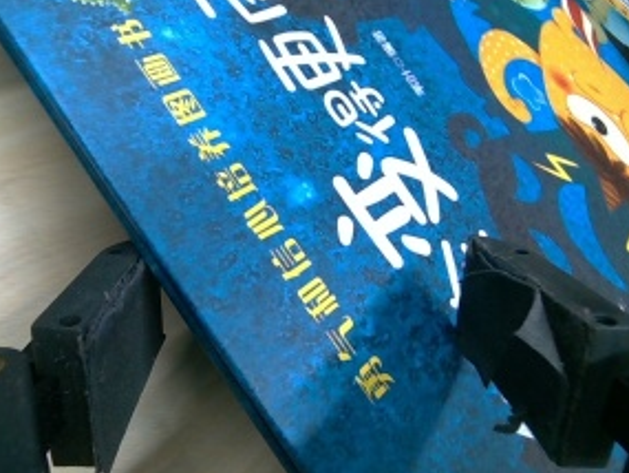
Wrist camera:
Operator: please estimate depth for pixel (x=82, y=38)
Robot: roughly 0.086 m
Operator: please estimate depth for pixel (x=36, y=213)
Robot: roughly 0.119 m
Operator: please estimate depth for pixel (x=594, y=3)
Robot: roughly 0.232 m
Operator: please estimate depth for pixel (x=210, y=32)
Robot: roughly 0.100 m
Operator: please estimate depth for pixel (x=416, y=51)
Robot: roughly 0.140 m
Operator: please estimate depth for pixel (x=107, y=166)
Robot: roughly 0.078 m
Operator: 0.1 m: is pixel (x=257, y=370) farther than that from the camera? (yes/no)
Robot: no
